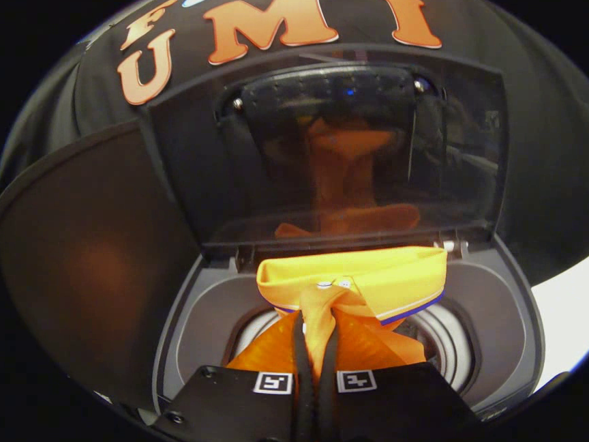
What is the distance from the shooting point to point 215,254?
298mm

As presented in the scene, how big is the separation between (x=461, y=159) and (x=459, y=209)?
6.3cm

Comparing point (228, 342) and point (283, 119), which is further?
point (228, 342)

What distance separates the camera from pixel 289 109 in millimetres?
171

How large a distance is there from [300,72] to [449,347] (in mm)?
358

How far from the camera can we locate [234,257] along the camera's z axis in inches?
11.12

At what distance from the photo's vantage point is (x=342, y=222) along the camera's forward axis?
0.767 feet

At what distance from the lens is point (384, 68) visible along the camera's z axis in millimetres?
137

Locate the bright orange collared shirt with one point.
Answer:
(351, 290)

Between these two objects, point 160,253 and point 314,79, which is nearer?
point 314,79

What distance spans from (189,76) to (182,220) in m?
0.59

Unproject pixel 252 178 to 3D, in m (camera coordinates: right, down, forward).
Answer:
(-0.045, -0.051, 0.229)

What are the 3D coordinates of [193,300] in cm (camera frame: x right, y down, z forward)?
(-12.8, 11.2, 24.4)

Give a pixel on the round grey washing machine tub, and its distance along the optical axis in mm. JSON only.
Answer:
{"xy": [453, 351], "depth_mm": 159}

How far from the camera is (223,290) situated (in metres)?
0.26

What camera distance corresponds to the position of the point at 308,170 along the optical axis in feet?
0.69

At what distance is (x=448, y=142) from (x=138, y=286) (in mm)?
380

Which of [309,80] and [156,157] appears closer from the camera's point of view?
[309,80]

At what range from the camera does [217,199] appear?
0.25 metres
